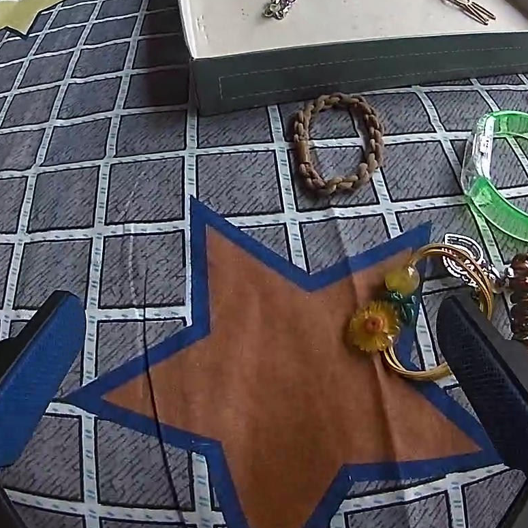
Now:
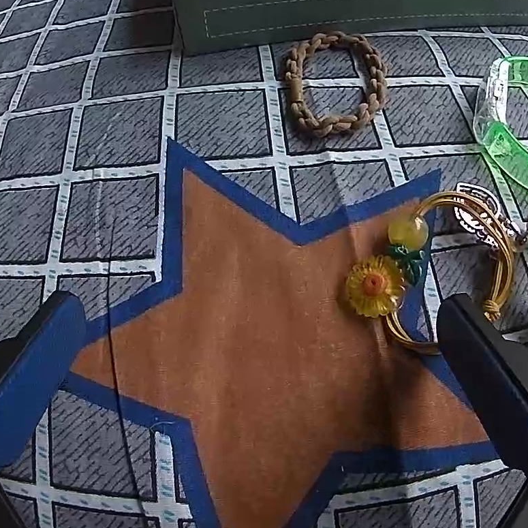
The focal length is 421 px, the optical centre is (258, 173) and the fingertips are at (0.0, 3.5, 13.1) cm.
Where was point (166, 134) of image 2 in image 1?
[188, 193]
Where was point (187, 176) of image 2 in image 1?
[210, 232]
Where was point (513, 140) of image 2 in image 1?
[495, 193]
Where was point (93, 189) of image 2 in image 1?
[125, 243]
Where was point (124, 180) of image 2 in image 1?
[153, 234]
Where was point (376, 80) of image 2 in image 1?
[374, 141]
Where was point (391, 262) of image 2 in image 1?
[388, 306]
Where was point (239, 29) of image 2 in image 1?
[250, 92]
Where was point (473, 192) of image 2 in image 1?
[459, 241]
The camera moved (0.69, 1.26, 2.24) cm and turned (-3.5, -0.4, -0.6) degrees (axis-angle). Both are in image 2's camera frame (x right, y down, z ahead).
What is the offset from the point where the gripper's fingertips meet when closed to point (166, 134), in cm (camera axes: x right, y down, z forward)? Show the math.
Same point in image 1: (188, 193)
Lens distortion: small
With the camera's turn undone = (188, 193) rotated by (3.5, 0.4, 0.6) degrees = (191, 167)
Shift in y = 167 - 134 = 33 px
Pixels from centre = 167 - 173 = -6 px
Depth = (focal length * move down - pixels from centre * move ahead) / shift = (421 * 1.26 - (-6) * 2.24) / 33 = (530.46 - (-13.44)) / 33 = 543.9 / 33 = 16.5 cm
Right of the camera = (x - centre x) * depth / focal length = (166 - 258) * 16.5 / 421 = -3.6 cm
Down from the camera = (y - centre y) * depth / focal length = (134 - 173) * 16.5 / 421 = -1.5 cm
From the fingertips = (right, down, depth) - fingertips = (-3.6, -1.5, 16.5) - (0.0, 3.5, 13.1) = (-3.6, -5.0, 3.4) cm
Between the fingers? no
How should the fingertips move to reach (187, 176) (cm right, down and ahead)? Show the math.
Same point in image 1: (210, 232)
Lens distortion: small
With the camera's turn undone = (210, 232) rotated by (3.5, 0.4, 0.6) degrees = (213, 205)
Shift in y = 205 - 176 = 29 px
Pixels from centre = 205 - 173 = 32 px
Depth = (focal length * move down - pixels from centre * move ahead) / shift = (421 * 1.26 - 32 * 2.24) / 29 = (530.46 - 71.68) / 29 = 458.78 / 29 = 15.8 cm
Right of the camera = (x - centre x) * depth / focal length = (187 - 258) * 15.8 / 421 = -2.7 cm
Down from the camera = (y - centre y) * depth / focal length = (176 - 173) * 15.8 / 421 = 0.1 cm
From the fingertips = (right, down, depth) - fingertips = (-2.7, 0.1, 15.8) - (0.0, 3.5, 13.1) = (-2.7, -3.4, 2.7) cm
Between the fingers? no
